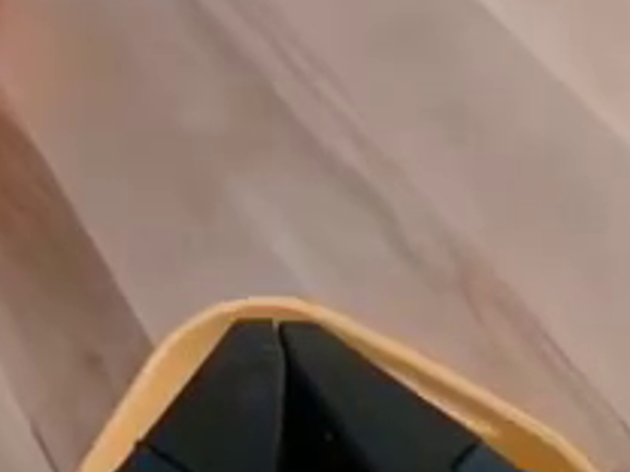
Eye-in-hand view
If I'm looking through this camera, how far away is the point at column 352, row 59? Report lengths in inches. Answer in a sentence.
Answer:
The z-distance from the camera to the point at column 352, row 59 is 11.6 in.
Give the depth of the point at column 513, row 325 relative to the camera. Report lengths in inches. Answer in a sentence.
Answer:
The point at column 513, row 325 has a depth from the camera of 10.2 in.
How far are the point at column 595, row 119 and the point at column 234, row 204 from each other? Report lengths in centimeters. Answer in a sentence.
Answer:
distance from the point at column 595, row 119 to the point at column 234, row 204 is roughly 10.1 cm
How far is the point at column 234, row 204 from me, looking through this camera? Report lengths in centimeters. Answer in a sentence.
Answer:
The depth of the point at column 234, row 204 is 28.9 cm.
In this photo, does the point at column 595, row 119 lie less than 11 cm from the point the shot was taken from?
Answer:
no
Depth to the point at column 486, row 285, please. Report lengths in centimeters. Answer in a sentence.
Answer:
Relative to the camera, the point at column 486, row 285 sits at a depth of 26.4 cm.
